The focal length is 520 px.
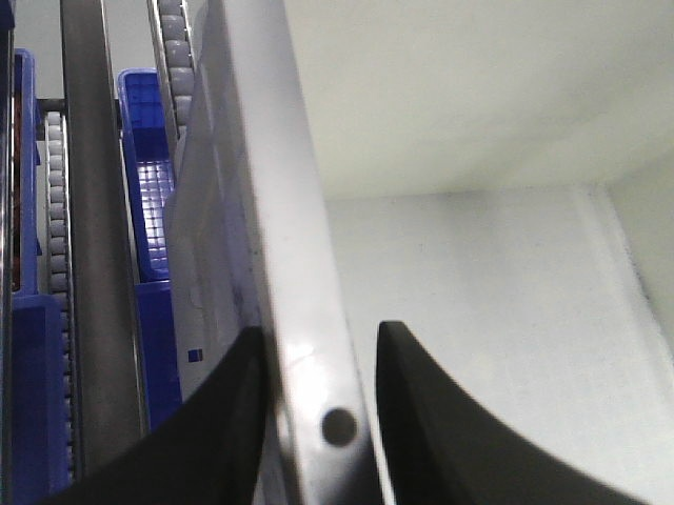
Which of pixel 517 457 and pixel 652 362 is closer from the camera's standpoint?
pixel 517 457

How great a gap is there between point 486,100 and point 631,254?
0.785 feet

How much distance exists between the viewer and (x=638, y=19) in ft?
0.78

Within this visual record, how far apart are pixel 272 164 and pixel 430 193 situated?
274 millimetres

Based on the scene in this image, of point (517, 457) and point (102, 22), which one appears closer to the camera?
point (517, 457)

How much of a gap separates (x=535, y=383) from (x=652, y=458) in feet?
0.36

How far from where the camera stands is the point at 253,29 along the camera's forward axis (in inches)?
5.16

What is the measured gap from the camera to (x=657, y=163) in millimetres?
416

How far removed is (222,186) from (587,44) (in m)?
0.20

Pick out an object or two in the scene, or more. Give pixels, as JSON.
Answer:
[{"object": "blue tote", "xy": [147, 158]}]

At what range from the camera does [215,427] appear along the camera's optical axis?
0.08 metres

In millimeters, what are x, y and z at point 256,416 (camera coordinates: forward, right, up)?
(95, -12, -33)

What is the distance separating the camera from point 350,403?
0.10 metres

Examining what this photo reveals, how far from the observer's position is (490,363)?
347 mm

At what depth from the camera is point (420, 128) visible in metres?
0.28

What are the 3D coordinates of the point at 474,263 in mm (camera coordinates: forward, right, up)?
(373, 109, -22)

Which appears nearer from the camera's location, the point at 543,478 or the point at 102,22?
the point at 543,478

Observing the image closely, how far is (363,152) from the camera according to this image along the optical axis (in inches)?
11.62
